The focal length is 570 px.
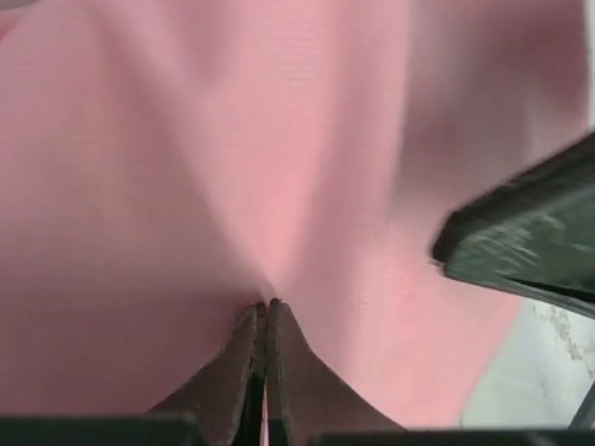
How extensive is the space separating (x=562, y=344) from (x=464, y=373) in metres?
0.264

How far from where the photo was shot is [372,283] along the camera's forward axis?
16.7 centimetres

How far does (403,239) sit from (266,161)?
58 mm

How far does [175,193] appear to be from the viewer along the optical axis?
0.133m

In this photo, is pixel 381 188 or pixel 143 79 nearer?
pixel 143 79

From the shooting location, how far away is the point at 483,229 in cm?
12.8

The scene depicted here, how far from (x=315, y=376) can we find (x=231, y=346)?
0.070ft

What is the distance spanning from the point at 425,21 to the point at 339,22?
5.6 centimetres

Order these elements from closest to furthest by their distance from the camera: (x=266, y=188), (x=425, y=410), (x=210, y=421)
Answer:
1. (x=210, y=421)
2. (x=266, y=188)
3. (x=425, y=410)

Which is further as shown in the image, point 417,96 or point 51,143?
point 417,96

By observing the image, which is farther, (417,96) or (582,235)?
(417,96)

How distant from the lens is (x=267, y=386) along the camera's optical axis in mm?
91

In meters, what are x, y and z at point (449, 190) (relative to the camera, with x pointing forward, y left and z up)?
(0.190, -0.050, 0.011)

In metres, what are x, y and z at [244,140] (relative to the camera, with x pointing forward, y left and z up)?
(0.140, 0.013, 0.020)

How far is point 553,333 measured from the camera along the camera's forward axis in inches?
15.93

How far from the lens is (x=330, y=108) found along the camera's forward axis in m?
0.152

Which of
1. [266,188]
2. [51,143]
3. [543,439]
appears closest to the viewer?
[543,439]

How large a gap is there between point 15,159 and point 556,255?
0.397ft

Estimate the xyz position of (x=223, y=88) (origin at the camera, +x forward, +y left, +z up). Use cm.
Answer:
(13.5, 1.7, 3.2)

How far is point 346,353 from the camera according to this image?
6.40 inches

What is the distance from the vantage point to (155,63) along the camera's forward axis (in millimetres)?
128

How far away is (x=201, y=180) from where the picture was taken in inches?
5.34

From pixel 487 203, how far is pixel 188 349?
0.079 m
